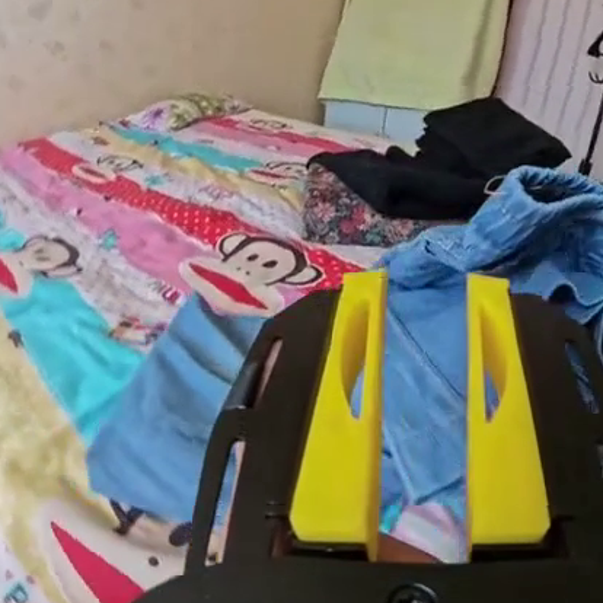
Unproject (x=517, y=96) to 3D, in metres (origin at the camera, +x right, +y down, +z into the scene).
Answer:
(1.294, -1.314, 2.139)

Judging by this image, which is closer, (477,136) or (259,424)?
(259,424)

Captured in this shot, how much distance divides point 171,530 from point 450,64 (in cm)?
235.4

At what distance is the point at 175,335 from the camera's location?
21.03 inches

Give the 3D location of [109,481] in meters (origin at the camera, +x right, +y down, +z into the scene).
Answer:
(-0.179, 0.156, 0.341)

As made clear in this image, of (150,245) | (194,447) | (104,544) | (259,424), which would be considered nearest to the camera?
(259,424)

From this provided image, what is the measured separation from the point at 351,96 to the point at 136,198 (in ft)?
5.88

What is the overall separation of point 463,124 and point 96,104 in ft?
4.65

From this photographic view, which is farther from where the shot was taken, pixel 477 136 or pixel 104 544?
pixel 477 136

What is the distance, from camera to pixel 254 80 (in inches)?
79.51

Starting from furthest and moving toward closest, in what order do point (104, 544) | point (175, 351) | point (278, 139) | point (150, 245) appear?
point (278, 139) → point (150, 245) → point (175, 351) → point (104, 544)

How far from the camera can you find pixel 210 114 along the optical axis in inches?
64.81

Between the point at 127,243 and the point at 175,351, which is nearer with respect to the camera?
the point at 175,351

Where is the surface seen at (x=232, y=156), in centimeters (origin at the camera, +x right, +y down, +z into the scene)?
(-22.9, -43.7, 124.3)

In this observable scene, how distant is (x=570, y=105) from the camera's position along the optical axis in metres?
1.99

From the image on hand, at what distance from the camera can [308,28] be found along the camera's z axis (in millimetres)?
2108

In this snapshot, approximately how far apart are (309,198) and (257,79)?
5.196 feet

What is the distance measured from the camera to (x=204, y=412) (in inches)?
16.98

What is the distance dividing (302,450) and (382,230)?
729 millimetres

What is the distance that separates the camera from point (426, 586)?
0.156 feet

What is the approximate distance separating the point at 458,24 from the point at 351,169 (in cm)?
173.4

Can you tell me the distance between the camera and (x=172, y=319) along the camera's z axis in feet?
1.83

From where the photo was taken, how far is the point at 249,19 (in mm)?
1823
